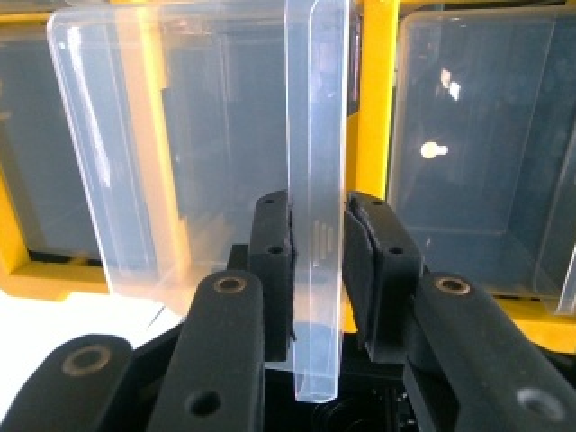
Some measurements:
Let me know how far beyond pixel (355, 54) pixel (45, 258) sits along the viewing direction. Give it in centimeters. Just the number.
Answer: 7.1
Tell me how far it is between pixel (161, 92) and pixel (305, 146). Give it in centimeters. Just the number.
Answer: 9.1
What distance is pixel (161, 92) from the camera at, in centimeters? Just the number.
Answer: 16.0
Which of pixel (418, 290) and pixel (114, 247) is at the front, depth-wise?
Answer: pixel (418, 290)
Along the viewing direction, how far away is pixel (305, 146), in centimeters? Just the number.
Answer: 9.6
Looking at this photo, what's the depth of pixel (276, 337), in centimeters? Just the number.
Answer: 8.3
